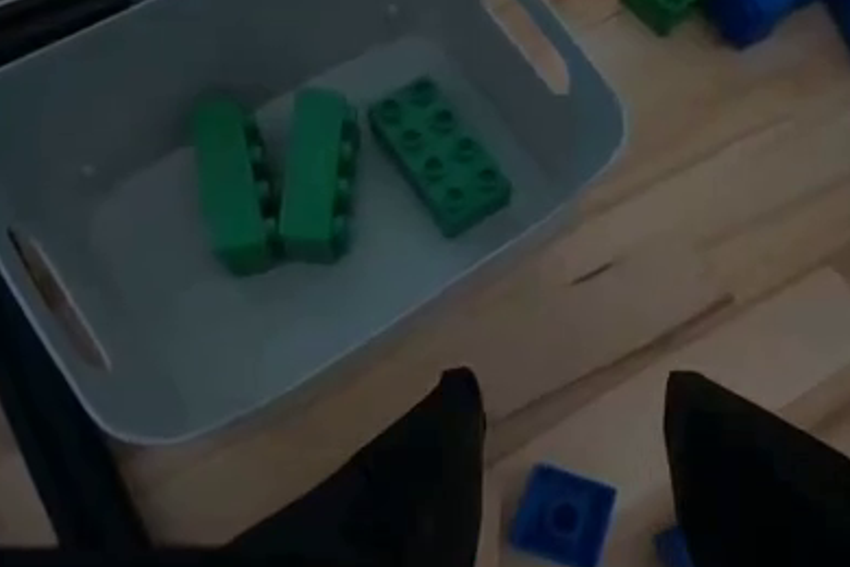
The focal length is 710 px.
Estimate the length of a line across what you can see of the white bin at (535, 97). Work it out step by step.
Physical size: about 19.6 cm
Edge pixels: (17, 300), (554, 18)
Size in the image = sqrt((554 - 17)^2 + (300 - 18)^2) = 607 px
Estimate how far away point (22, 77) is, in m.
0.227
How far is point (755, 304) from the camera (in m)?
0.317
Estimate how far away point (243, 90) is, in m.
0.299
